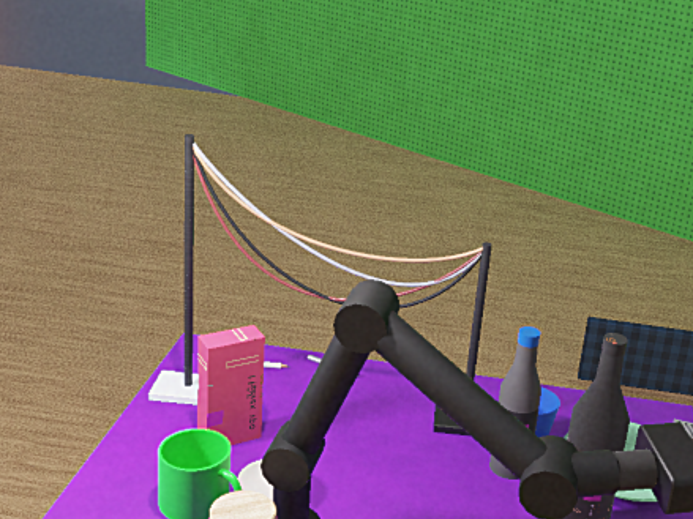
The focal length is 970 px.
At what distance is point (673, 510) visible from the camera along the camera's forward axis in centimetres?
101.6

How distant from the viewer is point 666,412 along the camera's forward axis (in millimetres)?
1607

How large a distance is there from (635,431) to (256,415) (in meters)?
0.594

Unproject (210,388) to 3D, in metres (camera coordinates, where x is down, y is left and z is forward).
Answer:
(0.183, 0.189, 1.415)

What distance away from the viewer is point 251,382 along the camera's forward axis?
1445 millimetres

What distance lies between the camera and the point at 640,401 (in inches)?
64.36

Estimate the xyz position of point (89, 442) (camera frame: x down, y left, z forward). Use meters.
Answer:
(0.506, 0.704, 2.811)

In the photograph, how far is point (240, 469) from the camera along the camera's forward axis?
142.5cm

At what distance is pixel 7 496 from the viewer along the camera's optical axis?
2.595 metres

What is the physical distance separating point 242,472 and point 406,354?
0.408 meters

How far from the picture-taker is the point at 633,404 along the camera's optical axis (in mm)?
1625

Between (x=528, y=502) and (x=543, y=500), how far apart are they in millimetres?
17

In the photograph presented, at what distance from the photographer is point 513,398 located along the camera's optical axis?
1372 mm

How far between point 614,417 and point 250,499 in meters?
0.463
